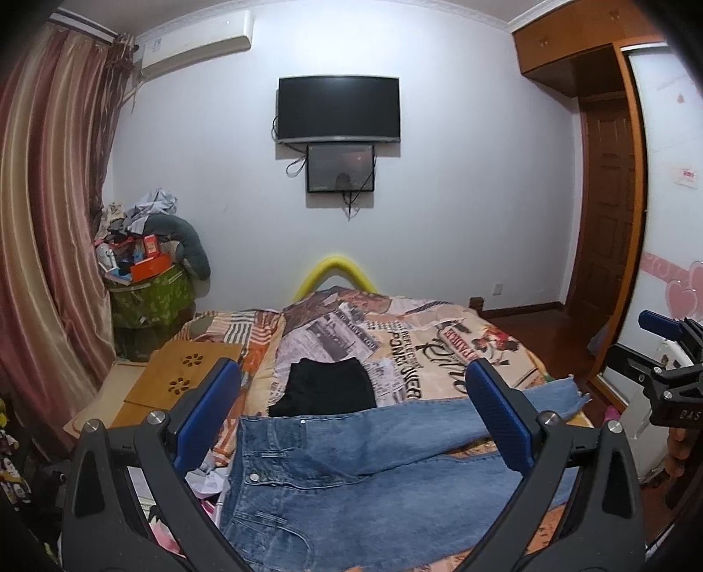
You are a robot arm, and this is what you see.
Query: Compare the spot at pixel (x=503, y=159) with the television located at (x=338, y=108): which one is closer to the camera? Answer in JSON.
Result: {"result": "television located at (x=338, y=108)"}
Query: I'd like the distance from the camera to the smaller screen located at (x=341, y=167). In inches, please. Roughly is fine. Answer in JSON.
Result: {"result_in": 57}
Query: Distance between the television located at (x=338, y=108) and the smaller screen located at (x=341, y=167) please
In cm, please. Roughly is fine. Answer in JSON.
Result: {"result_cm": 37}
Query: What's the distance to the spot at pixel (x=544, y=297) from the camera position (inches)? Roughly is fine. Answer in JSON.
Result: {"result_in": 80}
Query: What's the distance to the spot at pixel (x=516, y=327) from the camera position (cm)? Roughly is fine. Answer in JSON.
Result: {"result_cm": 183}
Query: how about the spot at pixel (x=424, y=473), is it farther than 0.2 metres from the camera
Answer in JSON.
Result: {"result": true}
